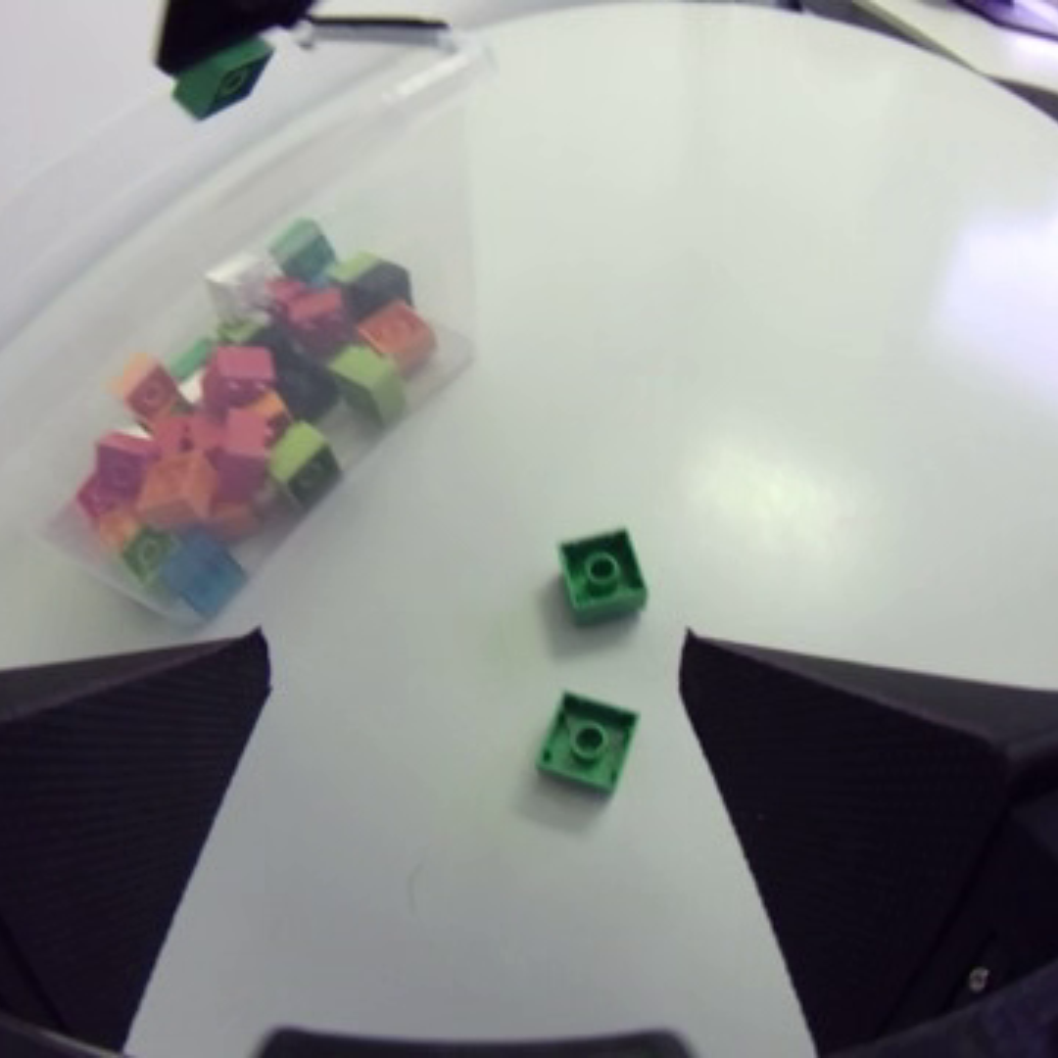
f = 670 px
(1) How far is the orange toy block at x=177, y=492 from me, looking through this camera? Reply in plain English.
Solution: I'd estimate 25.4 cm.
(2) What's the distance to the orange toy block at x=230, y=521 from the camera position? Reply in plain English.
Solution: Somewhere near 28.9 cm.
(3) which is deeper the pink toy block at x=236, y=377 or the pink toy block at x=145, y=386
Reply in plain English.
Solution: The pink toy block at x=236, y=377 lies farther out.
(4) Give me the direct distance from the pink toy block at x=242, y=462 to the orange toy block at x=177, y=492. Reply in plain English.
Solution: That's roughly 3.3 cm.
